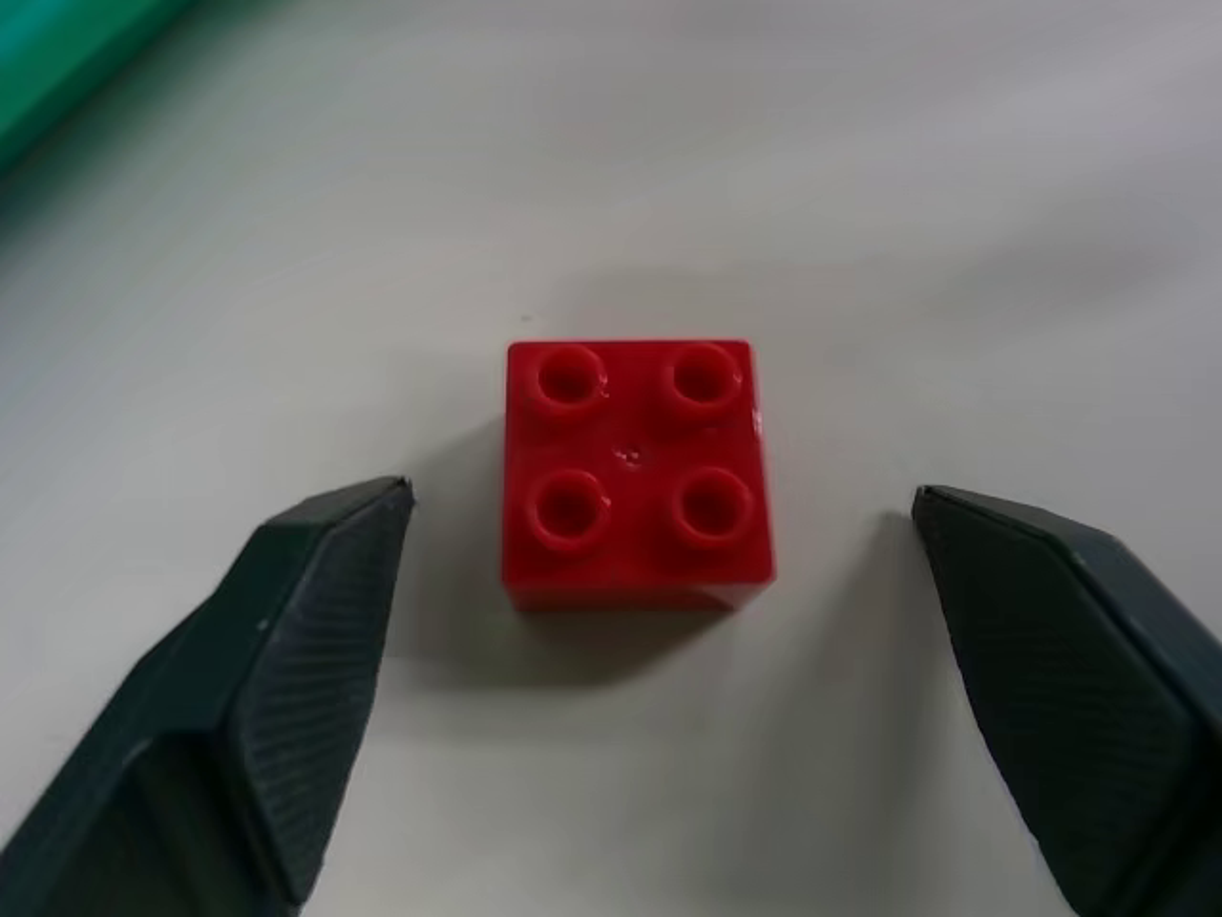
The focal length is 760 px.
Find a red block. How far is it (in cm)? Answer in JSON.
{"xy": [634, 476], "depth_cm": 9.2}
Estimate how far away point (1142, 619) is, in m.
0.063
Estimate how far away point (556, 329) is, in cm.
12.0
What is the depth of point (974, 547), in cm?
8.9
